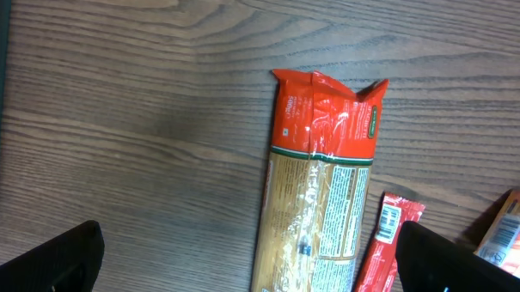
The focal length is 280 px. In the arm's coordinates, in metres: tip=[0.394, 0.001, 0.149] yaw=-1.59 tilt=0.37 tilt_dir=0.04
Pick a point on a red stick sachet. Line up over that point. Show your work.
Red stick sachet: pixel (402, 210)
Spot straight below the gripper: (249, 160)
Offset right in the image ≈ 0.134 m
Offset up in the image ≈ -0.041 m
Image right, in the arm's axes = (cos(yaw), sin(yaw)) = (cos(-1.59), sin(-1.59)) = (-0.019, -1.000)
Image up, in the arm's axes = (-sin(yaw), cos(yaw)) = (1.000, -0.019)
Move = offset right × image right + offset up × image up = 0.134 × (-0.019, -1.000) + (-0.041) × (1.000, -0.019) = (-0.044, -0.133) m
New position = tip + move = (0.394, 0.001) + (-0.044, -0.133) = (0.350, -0.132) m
Length of the move = √((-0.044)² + (-0.133)²) = 0.140 m
Lined up to begin with (within 0.02 m)? 0.140 ≥ 0.02, so no
